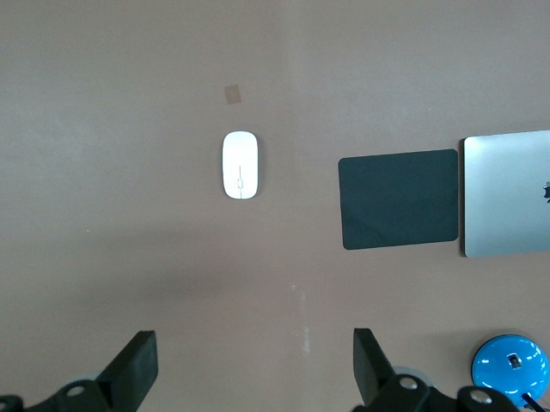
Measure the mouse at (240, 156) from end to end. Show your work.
Real span ≈ 11.1 cm
Edges: (240, 131), (240, 198)
Span in pixels = 198 - 131 = 67 px
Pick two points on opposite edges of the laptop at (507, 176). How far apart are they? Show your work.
Real span ≈ 21.1 cm
Edges: (507, 134), (507, 253)
Span in pixels = 253 - 134 = 119 px
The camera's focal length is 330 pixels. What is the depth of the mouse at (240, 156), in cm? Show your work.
Depth = focal length × real span / span in pixels = 330 × 11.1 / 67 = 54.7 cm
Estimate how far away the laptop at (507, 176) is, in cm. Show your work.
Depth = focal length × real span / span in pixels = 330 × 21.1 / 119 = 58.5 cm
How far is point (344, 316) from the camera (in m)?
0.611
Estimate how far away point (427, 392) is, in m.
0.099
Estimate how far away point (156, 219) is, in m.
0.580
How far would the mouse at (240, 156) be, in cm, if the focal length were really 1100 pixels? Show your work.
Depth = focal length × real span / span in pixels = 1100 × 11.1 / 67 = 182.2 cm
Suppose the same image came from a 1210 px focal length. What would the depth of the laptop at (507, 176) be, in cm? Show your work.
Depth = focal length × real span / span in pixels = 1210 × 21.1 / 119 = 214.5 cm
